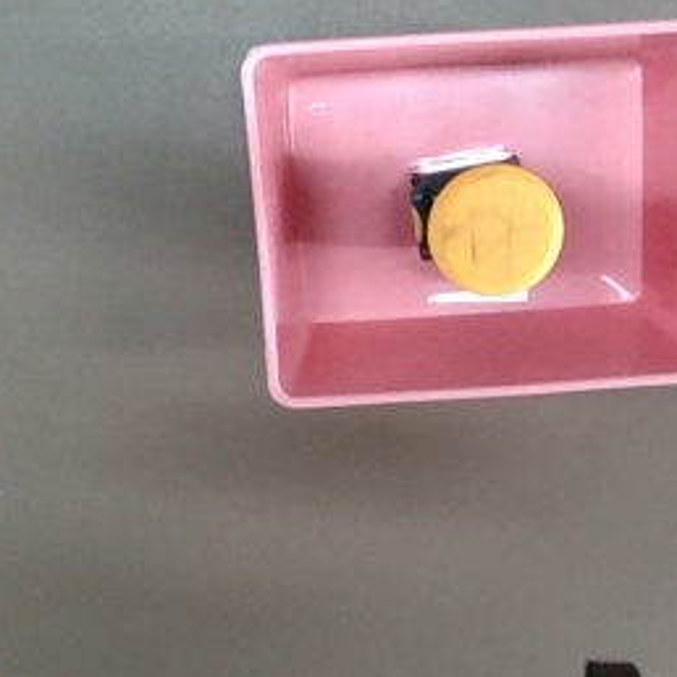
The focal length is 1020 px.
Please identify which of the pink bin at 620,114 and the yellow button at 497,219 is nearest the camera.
The yellow button.

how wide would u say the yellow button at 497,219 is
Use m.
0.038 m.

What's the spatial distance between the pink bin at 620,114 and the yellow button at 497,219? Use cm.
10.1 cm.

